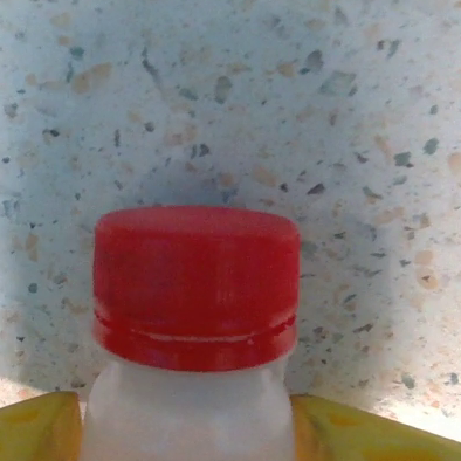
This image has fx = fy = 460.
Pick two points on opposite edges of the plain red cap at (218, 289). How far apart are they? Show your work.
Actual size ≈ 3.4 cm
Edge pixels: (93, 285), (298, 292)
Size in pixels = sqrt((298 - 93)^2 + (292 - 285)^2) = 205 px
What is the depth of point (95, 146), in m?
0.081
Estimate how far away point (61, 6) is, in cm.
7.4
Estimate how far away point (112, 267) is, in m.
0.071
